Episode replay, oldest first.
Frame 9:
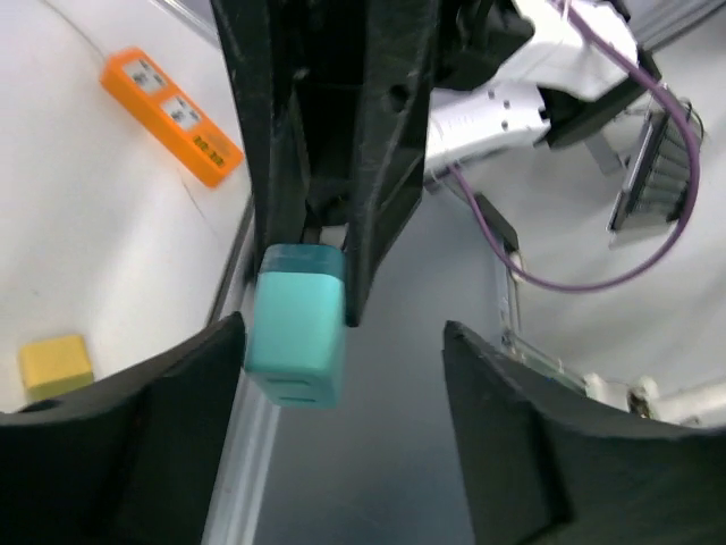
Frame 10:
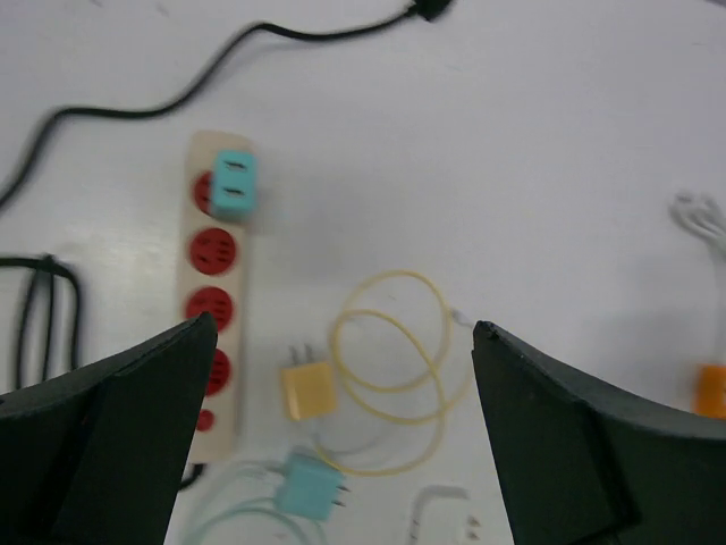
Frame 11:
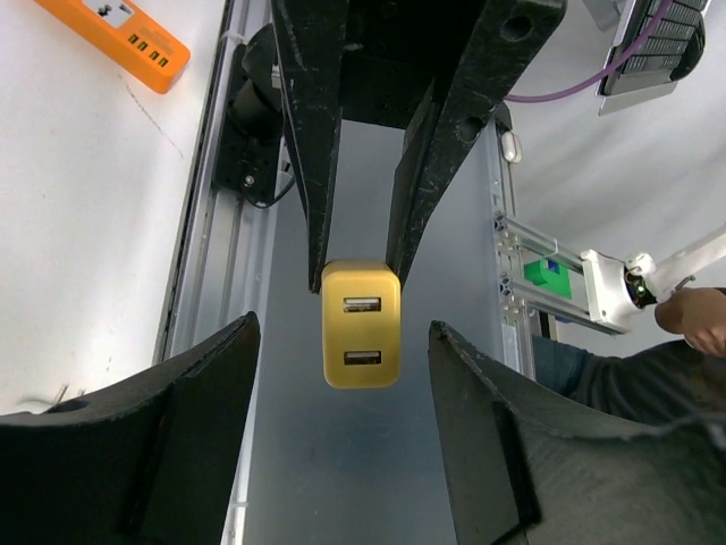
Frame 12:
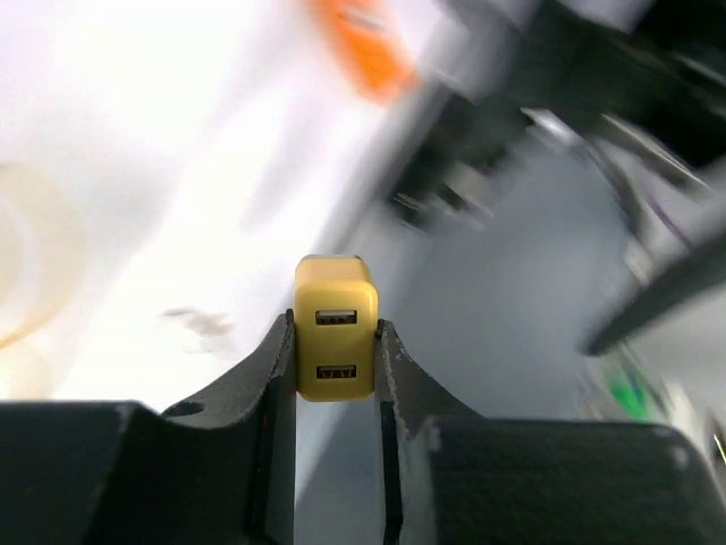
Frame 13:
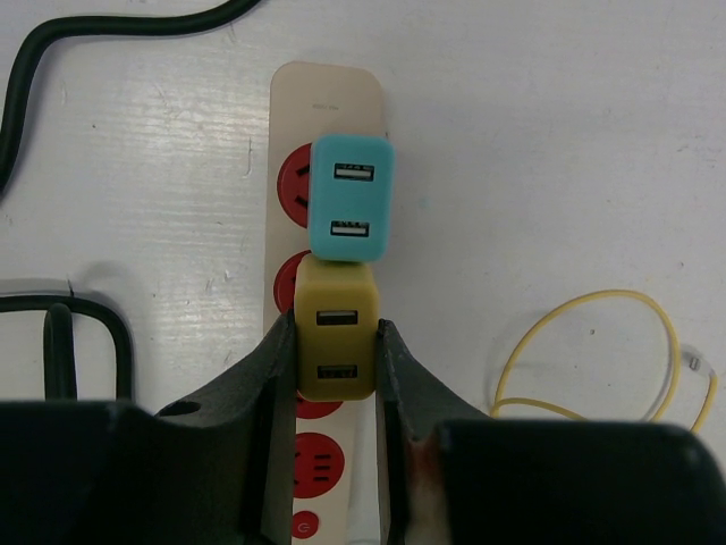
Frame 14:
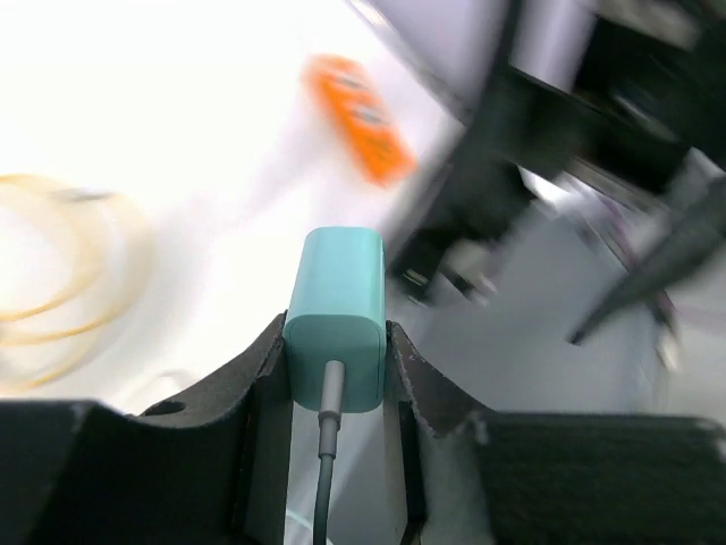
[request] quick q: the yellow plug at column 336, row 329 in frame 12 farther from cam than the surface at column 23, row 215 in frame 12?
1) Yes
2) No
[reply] 2)
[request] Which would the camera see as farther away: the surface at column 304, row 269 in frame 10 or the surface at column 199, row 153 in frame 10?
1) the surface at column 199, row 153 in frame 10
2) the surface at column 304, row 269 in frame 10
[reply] 2)
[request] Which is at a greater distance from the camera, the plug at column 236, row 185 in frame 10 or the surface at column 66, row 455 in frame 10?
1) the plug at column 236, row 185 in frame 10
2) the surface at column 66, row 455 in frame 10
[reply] 1)
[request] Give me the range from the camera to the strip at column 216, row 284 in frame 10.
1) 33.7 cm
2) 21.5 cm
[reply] 1)
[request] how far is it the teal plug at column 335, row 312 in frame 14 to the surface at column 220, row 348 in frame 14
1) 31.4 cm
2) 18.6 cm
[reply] 1)
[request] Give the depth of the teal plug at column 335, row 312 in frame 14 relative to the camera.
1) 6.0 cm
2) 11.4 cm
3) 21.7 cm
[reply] 2)
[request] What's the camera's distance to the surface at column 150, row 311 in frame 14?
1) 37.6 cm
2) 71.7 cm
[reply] 1)
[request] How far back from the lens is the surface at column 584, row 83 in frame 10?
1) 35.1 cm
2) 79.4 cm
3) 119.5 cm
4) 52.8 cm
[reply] 4)
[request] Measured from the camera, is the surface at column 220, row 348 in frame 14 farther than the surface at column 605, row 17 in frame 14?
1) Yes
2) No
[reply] 1)
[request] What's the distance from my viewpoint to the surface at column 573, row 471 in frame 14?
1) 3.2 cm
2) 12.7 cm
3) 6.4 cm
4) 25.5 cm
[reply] 1)
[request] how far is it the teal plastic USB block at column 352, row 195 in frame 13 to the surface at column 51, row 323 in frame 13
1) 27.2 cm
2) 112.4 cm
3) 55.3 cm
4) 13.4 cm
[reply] 4)
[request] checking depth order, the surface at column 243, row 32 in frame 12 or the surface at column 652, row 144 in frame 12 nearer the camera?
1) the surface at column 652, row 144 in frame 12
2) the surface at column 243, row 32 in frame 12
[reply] 1)
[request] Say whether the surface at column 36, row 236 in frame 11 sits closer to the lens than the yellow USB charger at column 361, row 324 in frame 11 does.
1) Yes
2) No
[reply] 2)
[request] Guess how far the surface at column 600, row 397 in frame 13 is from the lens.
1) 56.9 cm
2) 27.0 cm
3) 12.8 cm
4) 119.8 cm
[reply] 2)
